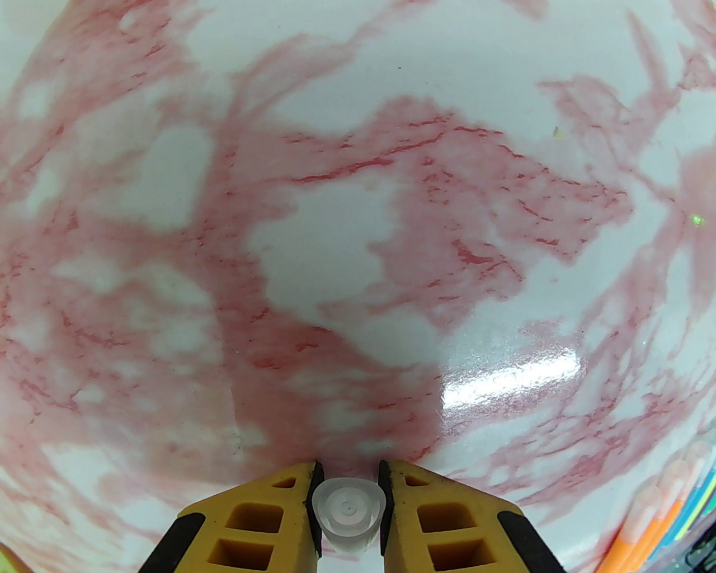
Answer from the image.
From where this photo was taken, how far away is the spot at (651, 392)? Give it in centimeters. 9.2
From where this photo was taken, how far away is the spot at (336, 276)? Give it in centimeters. 7.4
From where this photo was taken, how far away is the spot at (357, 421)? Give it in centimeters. 8.6
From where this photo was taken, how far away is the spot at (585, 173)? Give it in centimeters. 7.0
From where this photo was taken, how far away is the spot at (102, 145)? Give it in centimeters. 6.3
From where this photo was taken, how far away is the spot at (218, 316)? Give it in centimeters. 7.6
